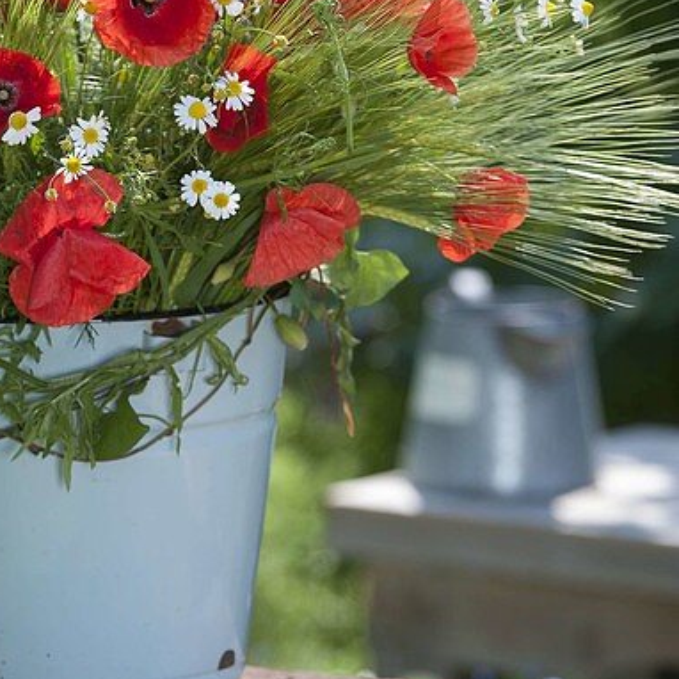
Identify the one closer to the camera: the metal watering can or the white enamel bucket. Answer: The white enamel bucket.
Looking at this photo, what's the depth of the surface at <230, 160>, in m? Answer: 2.14 m.
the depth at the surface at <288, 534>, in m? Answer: 4.10 m.
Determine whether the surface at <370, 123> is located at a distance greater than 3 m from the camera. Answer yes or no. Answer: No.
